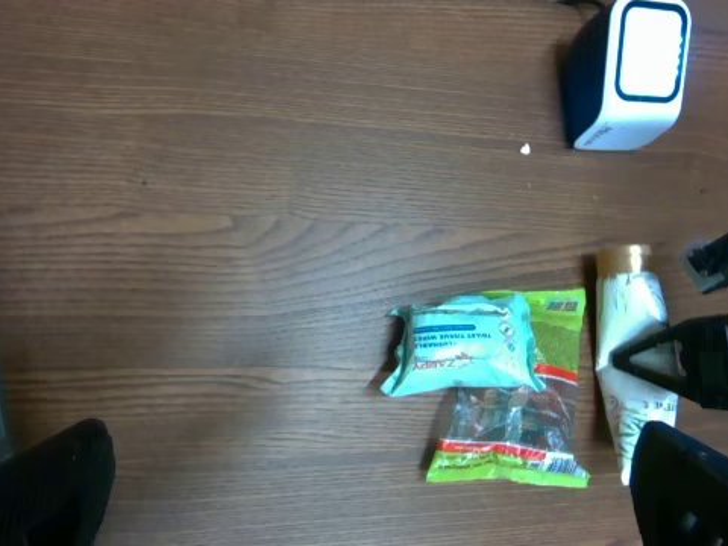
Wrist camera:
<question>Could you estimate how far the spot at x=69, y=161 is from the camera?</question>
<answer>15.2 inches</answer>
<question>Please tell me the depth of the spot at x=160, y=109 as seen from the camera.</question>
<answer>16.1 inches</answer>
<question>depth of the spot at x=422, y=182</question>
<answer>17.8 inches</answer>
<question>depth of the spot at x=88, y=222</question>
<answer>15.1 inches</answer>
